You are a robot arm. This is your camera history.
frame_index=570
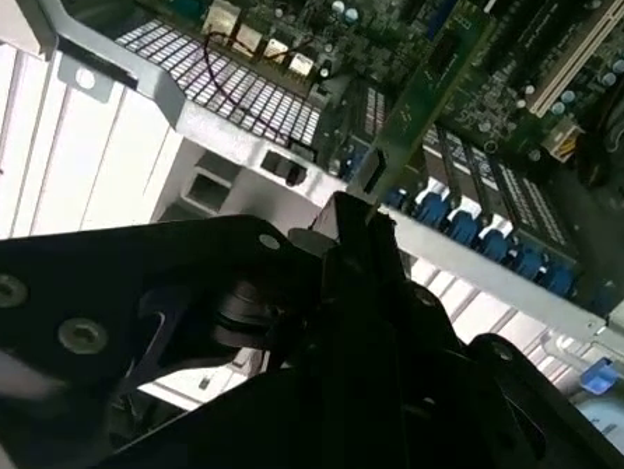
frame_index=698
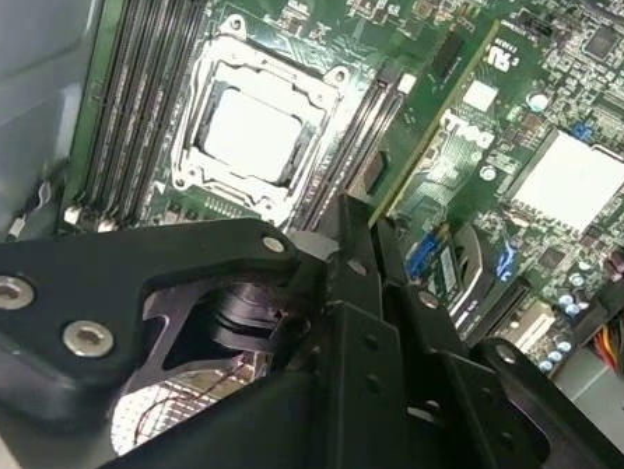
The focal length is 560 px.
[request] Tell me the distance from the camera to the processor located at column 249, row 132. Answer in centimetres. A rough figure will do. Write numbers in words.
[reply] Twenty-nine centimetres.
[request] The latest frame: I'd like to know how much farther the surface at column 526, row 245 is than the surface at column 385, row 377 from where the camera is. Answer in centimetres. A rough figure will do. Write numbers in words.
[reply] Twenty-three centimetres.
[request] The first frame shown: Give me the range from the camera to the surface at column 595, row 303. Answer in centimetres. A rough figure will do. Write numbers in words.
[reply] Twenty-eight centimetres.
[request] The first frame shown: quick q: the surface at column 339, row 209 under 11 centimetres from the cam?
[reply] No.
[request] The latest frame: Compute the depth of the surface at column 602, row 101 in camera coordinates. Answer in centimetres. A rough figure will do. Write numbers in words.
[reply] Twenty-seven centimetres.
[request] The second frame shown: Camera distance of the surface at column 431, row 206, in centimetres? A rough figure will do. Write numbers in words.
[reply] Thirty-one centimetres.
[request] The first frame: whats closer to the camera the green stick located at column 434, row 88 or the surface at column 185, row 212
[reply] The green stick located at column 434, row 88.
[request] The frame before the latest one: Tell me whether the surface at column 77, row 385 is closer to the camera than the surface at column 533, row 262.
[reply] Yes.
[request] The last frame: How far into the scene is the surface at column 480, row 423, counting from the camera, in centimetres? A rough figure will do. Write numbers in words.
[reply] Eight centimetres.
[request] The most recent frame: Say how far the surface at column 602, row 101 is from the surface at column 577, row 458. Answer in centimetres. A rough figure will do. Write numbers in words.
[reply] Twenty-two centimetres.
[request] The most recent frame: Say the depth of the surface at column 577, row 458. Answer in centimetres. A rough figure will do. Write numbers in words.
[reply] Ten centimetres.
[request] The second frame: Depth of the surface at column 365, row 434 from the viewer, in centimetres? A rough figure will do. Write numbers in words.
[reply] Seven centimetres.
